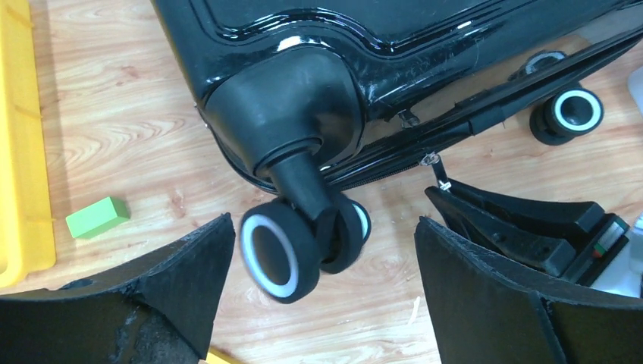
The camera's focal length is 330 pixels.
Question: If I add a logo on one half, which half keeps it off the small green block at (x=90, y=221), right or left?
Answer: Right.

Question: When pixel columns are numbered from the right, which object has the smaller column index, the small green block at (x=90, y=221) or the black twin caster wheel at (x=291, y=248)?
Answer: The black twin caster wheel.

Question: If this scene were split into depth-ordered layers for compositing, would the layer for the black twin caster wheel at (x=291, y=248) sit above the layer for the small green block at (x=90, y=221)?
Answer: Yes.

